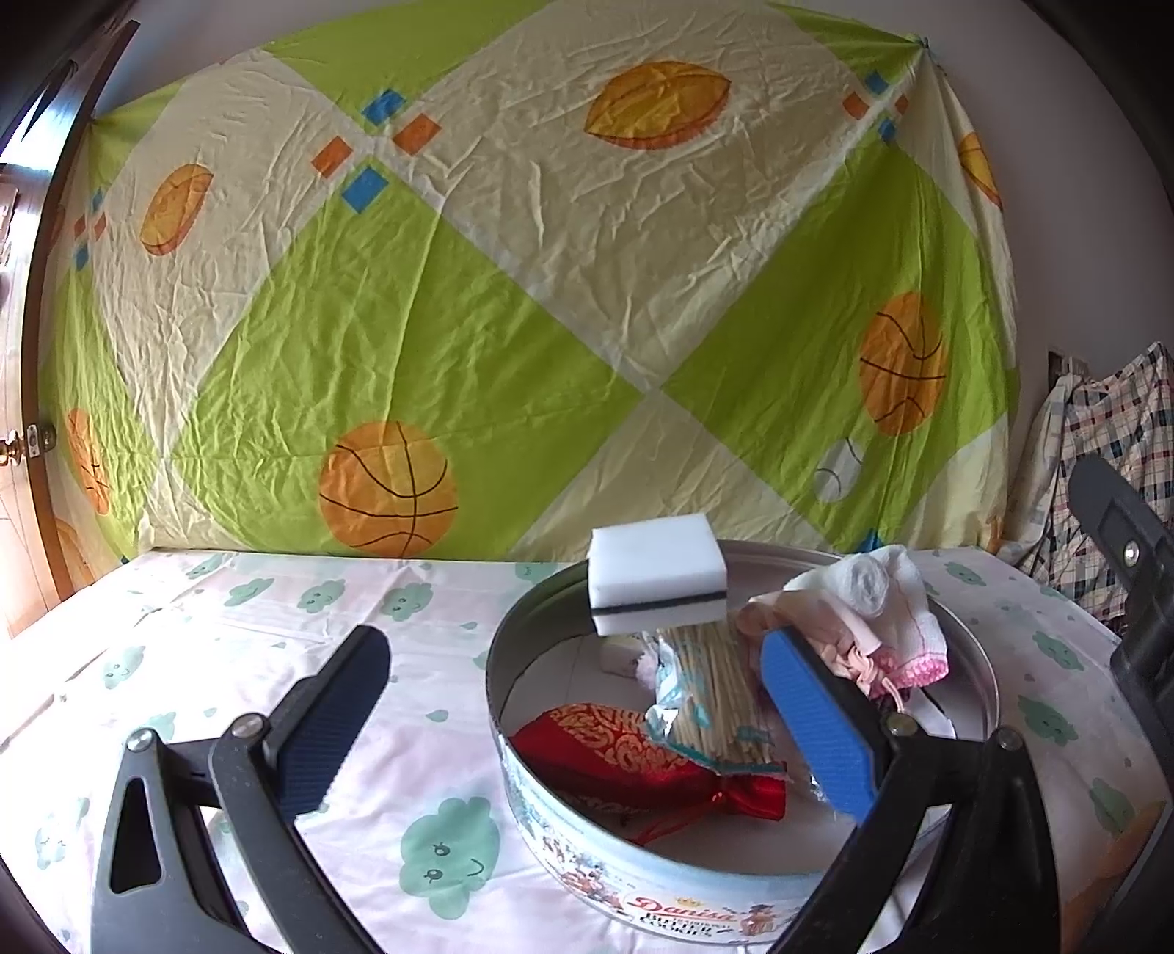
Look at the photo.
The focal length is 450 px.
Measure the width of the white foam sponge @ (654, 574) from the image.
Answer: about 56 mm
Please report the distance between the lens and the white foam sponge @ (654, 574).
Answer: about 177 mm
